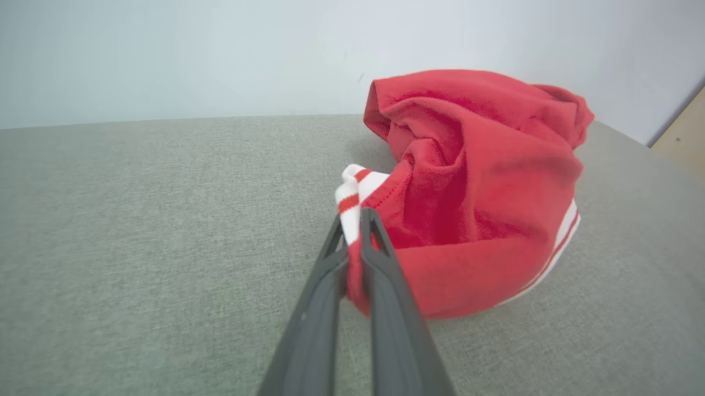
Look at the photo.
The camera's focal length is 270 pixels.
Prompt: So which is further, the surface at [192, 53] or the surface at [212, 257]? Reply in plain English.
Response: It's the surface at [192, 53].

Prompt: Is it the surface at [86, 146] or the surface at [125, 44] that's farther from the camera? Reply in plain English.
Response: I'd go with the surface at [125, 44].

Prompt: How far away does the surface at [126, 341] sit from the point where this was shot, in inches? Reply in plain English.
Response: Looks like 4.6 inches.

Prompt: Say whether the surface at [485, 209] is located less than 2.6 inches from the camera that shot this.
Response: no

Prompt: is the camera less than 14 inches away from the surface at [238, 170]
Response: yes

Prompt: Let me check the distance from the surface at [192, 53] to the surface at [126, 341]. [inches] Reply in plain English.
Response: Best guess: 16.2 inches.

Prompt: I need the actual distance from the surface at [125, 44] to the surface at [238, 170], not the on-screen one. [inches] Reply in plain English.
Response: The distance is about 12.7 inches.

